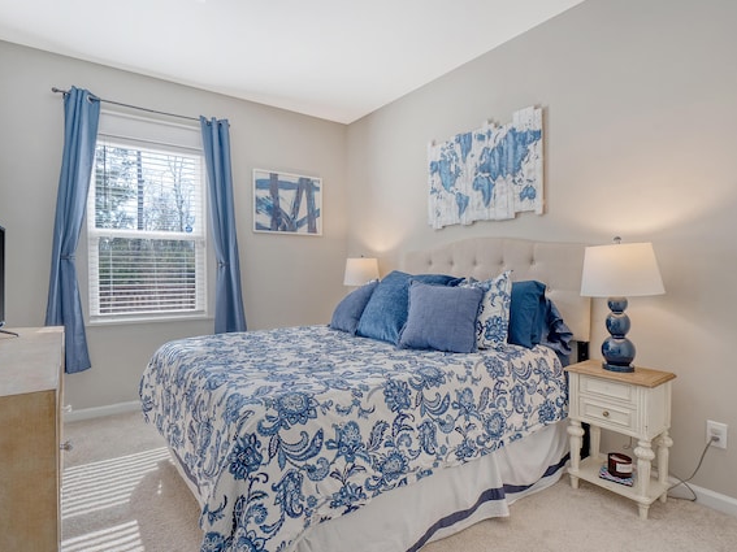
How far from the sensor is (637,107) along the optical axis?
7.57 ft

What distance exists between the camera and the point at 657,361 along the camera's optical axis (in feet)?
7.37

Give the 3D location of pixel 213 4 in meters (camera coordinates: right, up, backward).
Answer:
(-0.92, 1.61, -2.48)

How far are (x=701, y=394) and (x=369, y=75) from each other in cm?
304

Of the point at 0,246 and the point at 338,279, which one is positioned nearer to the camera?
the point at 0,246

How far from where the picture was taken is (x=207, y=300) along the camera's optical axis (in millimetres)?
3718

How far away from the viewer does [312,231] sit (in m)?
4.35

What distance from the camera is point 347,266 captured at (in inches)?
157

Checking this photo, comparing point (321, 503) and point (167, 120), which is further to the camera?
point (167, 120)

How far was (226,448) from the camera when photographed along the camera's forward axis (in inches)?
51.8

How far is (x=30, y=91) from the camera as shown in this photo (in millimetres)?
2964

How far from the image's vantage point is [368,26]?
107 inches

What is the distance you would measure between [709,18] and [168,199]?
3.70 meters

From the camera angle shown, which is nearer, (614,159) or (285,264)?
(614,159)

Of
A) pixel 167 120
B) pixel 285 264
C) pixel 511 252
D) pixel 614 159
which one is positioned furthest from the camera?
pixel 285 264

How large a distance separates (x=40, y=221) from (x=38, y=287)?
1.59 feet

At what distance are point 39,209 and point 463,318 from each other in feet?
10.1

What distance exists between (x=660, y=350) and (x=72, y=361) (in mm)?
3792

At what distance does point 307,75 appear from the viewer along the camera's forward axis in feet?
11.2

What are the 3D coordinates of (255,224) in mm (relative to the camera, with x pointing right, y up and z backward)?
(-1072, 492, -3964)

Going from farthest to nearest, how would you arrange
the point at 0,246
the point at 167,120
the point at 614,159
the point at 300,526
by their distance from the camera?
the point at 167,120, the point at 614,159, the point at 0,246, the point at 300,526

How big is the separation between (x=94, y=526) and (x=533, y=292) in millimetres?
2453

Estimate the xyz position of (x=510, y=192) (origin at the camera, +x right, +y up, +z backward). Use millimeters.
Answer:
(972, 571, -2906)
